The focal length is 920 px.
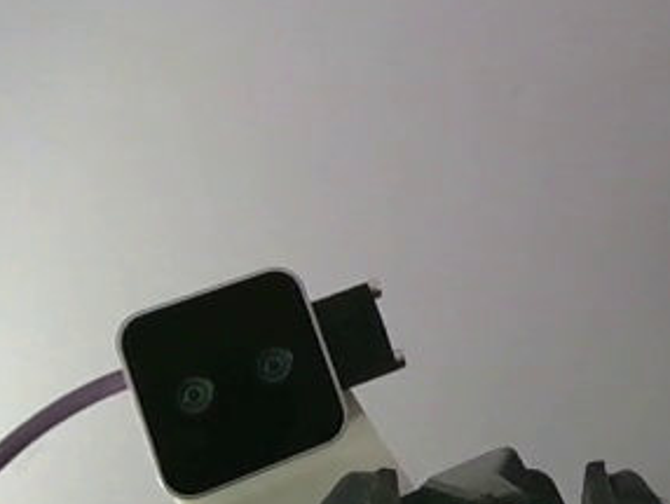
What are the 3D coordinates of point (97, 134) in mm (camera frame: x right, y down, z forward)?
(-164, -83, 669)

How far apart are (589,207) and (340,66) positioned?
209mm

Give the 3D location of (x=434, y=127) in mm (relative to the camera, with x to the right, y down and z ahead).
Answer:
(73, -91, 661)

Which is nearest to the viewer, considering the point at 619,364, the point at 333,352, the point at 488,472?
the point at 488,472

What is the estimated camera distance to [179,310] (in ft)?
0.703

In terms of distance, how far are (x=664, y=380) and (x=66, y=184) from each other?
17.76 inches

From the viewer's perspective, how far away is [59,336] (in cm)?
67.0

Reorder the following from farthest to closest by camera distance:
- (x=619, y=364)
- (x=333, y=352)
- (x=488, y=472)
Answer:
1. (x=619, y=364)
2. (x=333, y=352)
3. (x=488, y=472)

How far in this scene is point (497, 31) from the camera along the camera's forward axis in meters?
0.659

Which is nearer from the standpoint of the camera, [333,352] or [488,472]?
[488,472]

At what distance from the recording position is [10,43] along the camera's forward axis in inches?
26.42

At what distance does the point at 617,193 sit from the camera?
65.6 centimetres

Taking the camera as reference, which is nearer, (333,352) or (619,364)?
(333,352)

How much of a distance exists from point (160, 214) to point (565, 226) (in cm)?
29.0

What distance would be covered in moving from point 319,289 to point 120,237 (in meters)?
0.143

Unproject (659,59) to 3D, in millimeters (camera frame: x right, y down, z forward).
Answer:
(244, -145, 654)

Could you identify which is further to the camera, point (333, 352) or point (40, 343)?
point (40, 343)

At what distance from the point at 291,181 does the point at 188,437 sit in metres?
0.467

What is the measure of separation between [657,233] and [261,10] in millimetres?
333

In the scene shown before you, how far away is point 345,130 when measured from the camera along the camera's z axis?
0.663 m

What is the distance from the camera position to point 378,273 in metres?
0.662

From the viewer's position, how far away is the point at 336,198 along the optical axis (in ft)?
2.176

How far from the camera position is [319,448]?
208 mm
